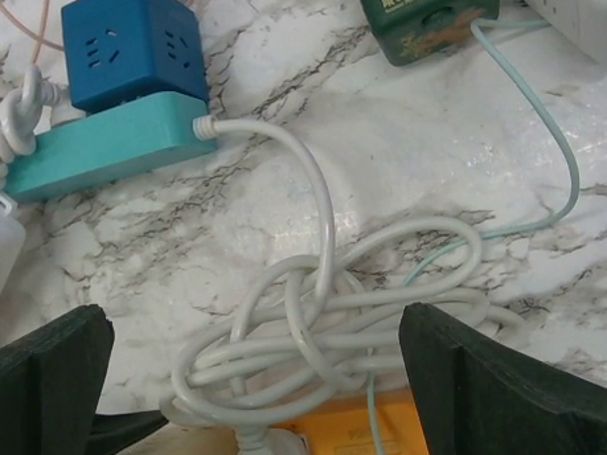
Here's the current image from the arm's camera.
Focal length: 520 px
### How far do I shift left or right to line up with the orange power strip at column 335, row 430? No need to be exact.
right by 4 centimetres

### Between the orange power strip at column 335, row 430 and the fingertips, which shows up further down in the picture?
the orange power strip at column 335, row 430

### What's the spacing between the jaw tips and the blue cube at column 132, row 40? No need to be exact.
~19 centimetres

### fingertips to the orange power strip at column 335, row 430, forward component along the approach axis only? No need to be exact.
~2 centimetres

